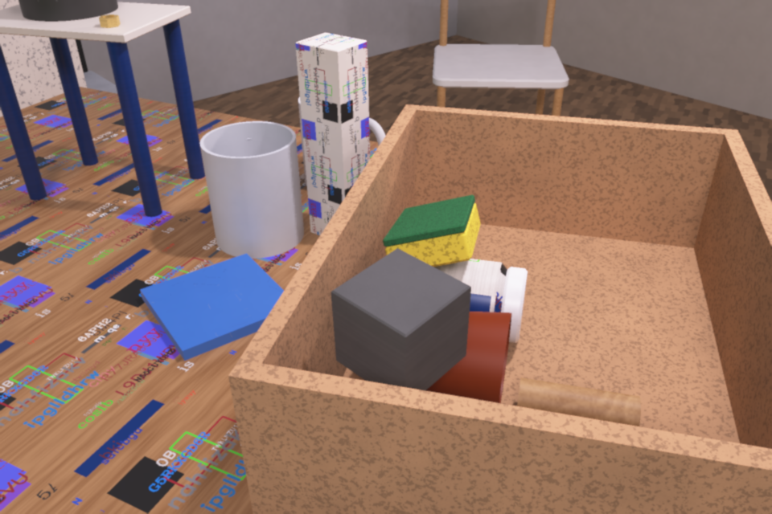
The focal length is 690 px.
Input: What's the range from the camera to the mug at (253, 188)? A rough figure will do. Tell me briefly.
Output: The depth is 62 cm.
Input: Please tell me the depth of the box at (333, 120) as seen from the camera. A rough figure will do. Tell me briefly.
Output: I'd estimate 61 cm.
Input: Guess how far the sponge at (437, 231) is from the lens. A rough figure will do. Tell me briefly.
Output: The sponge at (437, 231) sits about 48 cm away.
Input: The nut at (109, 21) or the spot at pixel (301, 180): which one is farther away from the camera? Tell me briefly.
Output: I'd go with the spot at pixel (301, 180).
